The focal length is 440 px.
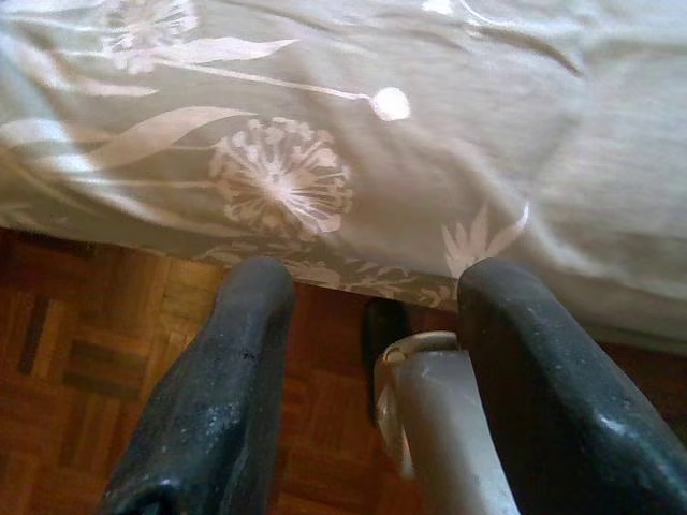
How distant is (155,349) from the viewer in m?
0.741

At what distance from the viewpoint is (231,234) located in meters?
0.277

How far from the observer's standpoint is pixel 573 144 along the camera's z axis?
0.235 metres

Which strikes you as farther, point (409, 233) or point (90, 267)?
point (90, 267)

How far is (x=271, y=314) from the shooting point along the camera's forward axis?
3.03 inches

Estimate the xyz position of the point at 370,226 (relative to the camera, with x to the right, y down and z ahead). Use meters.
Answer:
(0.017, -0.018, 0.257)

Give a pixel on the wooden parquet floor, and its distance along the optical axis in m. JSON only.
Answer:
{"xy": [97, 353], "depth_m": 0.746}

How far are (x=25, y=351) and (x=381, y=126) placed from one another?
2.634 feet

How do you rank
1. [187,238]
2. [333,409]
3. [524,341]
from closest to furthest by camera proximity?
[524,341]
[187,238]
[333,409]

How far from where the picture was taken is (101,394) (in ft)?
2.444

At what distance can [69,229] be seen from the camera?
1.023 ft

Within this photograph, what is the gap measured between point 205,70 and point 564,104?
0.654ft

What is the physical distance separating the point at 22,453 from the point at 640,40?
0.993 m

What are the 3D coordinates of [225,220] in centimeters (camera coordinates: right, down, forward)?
(-7.1, -2.3, 26.9)

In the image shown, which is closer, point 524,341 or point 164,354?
point 524,341

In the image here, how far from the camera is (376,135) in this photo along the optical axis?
238mm

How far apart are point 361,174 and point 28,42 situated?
0.205 meters

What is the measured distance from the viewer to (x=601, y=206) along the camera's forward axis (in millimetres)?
236
